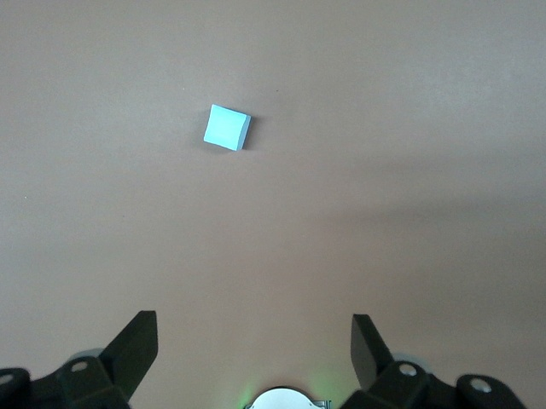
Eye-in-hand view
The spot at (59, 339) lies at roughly 711 millimetres from the camera.
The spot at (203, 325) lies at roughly 688 millimetres from the camera.
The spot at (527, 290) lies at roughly 639 millimetres from the camera.
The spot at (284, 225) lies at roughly 633 millimetres from the camera.
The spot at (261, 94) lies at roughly 584 millimetres from the camera.
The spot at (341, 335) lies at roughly 678 millimetres from the camera.
